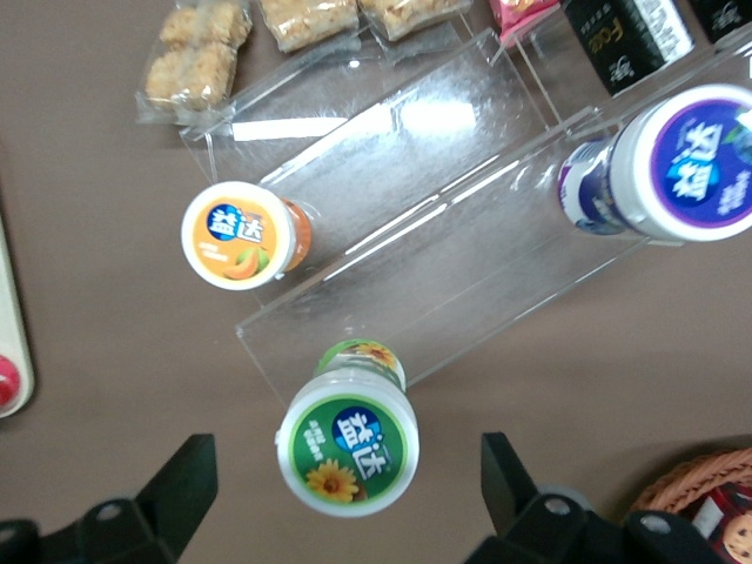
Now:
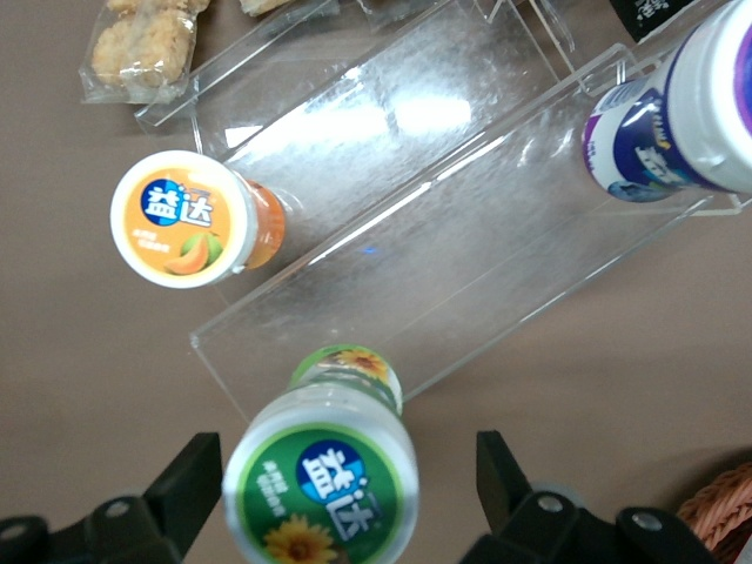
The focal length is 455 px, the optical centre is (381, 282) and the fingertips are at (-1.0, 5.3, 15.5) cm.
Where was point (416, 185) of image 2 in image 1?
[423, 213]
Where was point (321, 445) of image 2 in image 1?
[350, 410]
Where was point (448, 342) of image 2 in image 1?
[444, 340]
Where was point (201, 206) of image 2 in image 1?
[254, 226]
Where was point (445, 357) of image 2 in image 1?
[442, 352]
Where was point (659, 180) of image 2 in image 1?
[610, 222]
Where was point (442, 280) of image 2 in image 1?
[441, 290]
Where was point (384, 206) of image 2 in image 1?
[397, 229]
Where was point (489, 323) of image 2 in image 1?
[478, 326]
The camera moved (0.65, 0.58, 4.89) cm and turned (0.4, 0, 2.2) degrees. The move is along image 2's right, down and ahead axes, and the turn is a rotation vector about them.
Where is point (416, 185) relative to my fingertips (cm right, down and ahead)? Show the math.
Match in image 1: (423, 213)
Lens distortion: small
With the camera's turn undone = (423, 213) rotated by (-0.4, 0, -2.2) degrees = (420, 215)
Parallax in y = 215 - 185 = 30 px
Pixels from centre = 215 - 282 = -67 px
Depth = (focal length × move down - pixels from centre × move ahead) / parallax = (455 × 0.58 - (-67) × 4.89) / 30 = (263.9 - (-327.63)) / 30 = 591.53 / 30 = 19.7 cm
Right of the camera = (x - centre x) × depth / focal length = (416 - 381) × 19.7 / 455 = 1.5 cm
Down from the camera = (y - centre y) × depth / focal length = (185 - 282) × 19.7 / 455 = -4.2 cm
From the fingertips = (right, down, depth) - fingertips = (1.5, -4.2, 19.7) - (-1.0, 5.3, 15.5) = (2.5, -9.5, 4.2) cm
Would the fingertips close on that exact spot? no
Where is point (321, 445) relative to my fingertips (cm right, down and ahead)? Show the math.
Match in image 1: (350, 410)
Lens distortion: small
With the camera's turn undone = (350, 410) rotated by (-0.4, 0, -2.2) degrees = (355, 415)
Parallax in x = 355 - 321 = 34 px
Pixels from centre = 355 - 381 = -26 px
Depth = (focal length × move right - pixels from centre × move ahead) / parallax = (455 × 0.65 - (-26) × 4.89) / 34 = (295.75 - (-127.14)) / 34 = 422.89 / 34 = 12.4 cm
Right of the camera = (x - centre x) × depth / focal length = (321 - 381) × 12.4 / 455 = -1.6 cm
Down from the camera = (y - centre y) × depth / focal length = (445 - 282) × 12.4 / 455 = 4.4 cm
From the fingertips = (right, down, depth) - fingertips = (-1.6, 4.4, 12.4) - (-1.0, 5.3, 15.5) = (-0.6, -0.9, -3.1) cm
Would the fingertips close on that exact spot? maybe
